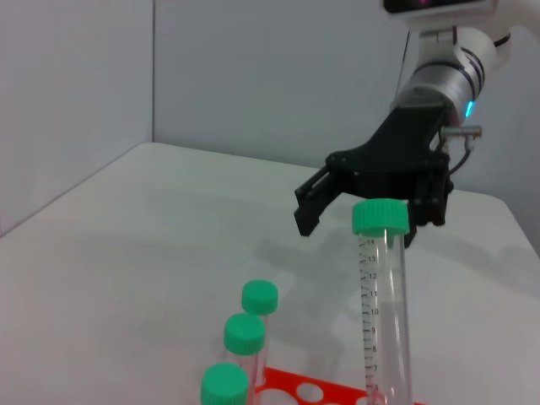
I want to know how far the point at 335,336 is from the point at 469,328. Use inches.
5.2 inches.
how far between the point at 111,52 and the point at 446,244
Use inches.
19.3 inches.
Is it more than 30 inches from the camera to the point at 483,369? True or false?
False.
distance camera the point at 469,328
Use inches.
19.0 inches.
